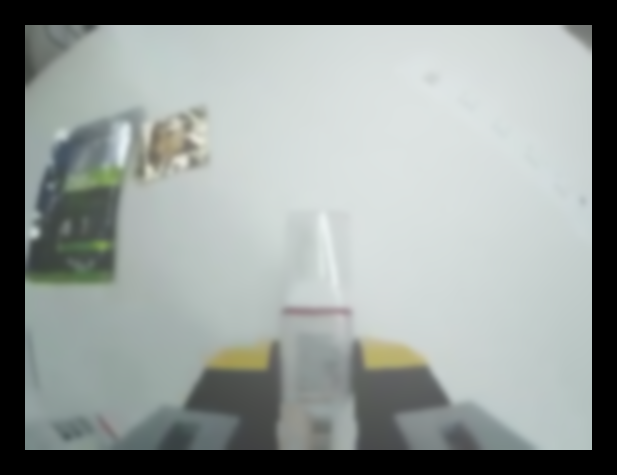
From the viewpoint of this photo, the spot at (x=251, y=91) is 22.5 cm away.
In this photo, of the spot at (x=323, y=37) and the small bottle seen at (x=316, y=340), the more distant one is the spot at (x=323, y=37).
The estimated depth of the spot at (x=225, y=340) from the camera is 16.2 cm.
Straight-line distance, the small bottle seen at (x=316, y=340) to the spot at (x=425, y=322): 9.3 cm.
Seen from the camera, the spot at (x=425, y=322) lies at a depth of 16.5 cm.
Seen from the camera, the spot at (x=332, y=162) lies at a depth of 20.1 cm.
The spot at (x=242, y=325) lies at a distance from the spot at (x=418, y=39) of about 33.3 cm.
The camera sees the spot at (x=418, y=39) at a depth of 25.9 cm.
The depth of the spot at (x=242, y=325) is 16.6 cm.
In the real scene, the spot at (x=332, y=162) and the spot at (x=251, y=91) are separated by 10.1 cm, point to point.
